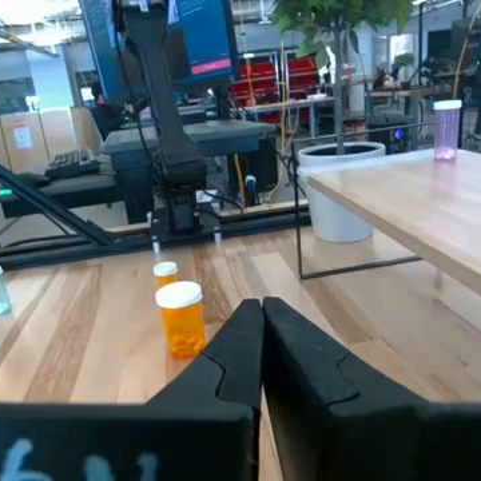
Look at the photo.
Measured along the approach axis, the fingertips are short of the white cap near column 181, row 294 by 283 millimeters.
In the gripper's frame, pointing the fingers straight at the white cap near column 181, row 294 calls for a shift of 49 millimeters to the left and 142 millimeters down.
